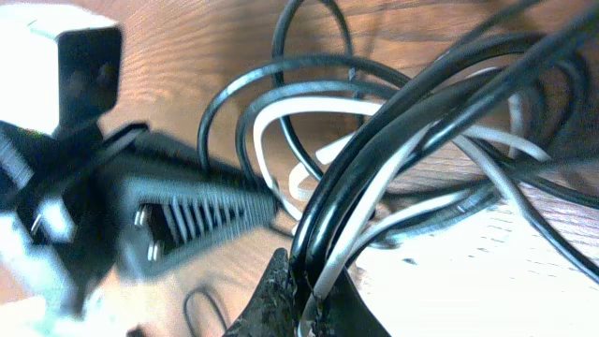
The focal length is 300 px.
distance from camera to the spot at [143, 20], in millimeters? About 441 mm from the camera.
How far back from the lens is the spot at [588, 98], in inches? I'd say 4.4 in.
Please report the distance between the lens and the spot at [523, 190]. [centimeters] Depth: 12.4 cm.
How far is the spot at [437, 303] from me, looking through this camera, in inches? Roughly 6.1 in from the viewpoint.
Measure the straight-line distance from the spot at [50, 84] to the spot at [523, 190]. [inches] Just about 7.4 in.
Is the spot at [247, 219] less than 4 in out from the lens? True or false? false
